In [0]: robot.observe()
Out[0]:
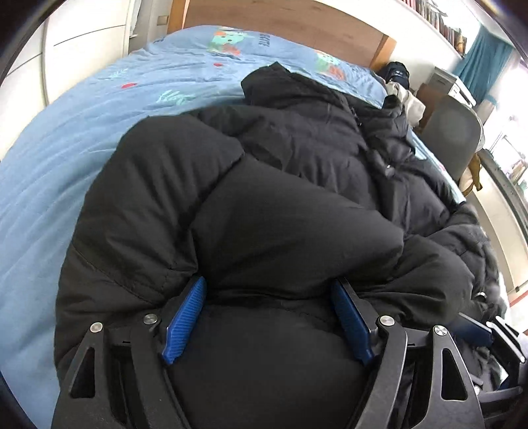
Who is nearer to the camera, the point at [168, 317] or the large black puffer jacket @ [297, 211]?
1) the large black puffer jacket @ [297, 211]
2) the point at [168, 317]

2

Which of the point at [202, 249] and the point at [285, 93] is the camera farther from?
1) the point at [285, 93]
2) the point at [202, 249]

1

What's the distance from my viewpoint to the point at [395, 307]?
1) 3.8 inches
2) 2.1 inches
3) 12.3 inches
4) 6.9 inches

1

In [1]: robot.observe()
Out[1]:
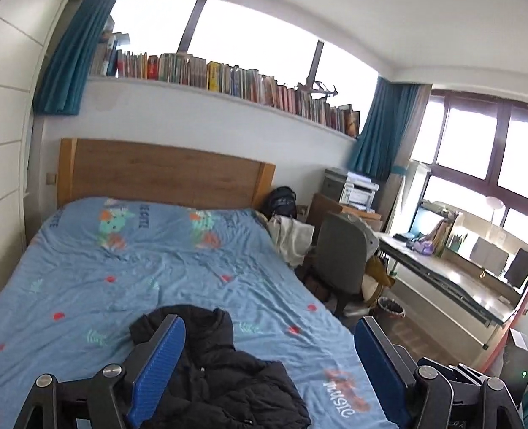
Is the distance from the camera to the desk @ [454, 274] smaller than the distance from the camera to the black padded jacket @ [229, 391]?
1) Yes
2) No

2

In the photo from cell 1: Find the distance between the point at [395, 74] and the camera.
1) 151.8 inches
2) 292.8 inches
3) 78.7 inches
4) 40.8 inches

3

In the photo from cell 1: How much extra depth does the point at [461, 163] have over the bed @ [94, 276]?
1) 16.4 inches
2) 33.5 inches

2

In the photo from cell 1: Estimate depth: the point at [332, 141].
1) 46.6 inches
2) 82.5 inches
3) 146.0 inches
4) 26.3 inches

2

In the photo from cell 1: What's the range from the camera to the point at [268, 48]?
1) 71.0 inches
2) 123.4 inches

1

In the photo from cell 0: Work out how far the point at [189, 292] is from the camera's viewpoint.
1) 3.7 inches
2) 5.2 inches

1

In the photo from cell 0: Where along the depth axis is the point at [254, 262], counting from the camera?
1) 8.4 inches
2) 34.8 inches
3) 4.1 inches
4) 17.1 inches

3

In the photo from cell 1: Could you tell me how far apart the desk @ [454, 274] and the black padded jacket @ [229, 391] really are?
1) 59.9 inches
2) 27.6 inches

1

